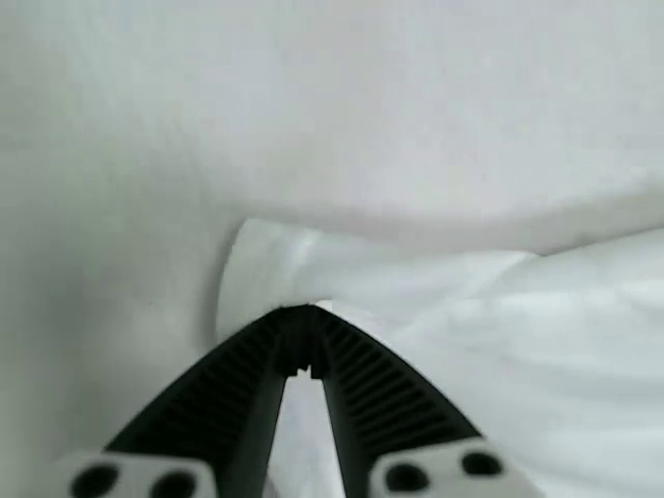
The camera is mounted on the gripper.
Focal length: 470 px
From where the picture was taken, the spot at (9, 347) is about 141 millimeters away.
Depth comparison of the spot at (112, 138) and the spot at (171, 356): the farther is the spot at (171, 356).
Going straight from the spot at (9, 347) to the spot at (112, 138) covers 74 millimeters.
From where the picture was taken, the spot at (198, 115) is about 116 millimeters away.
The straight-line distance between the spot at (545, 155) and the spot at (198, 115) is 89 millimeters.
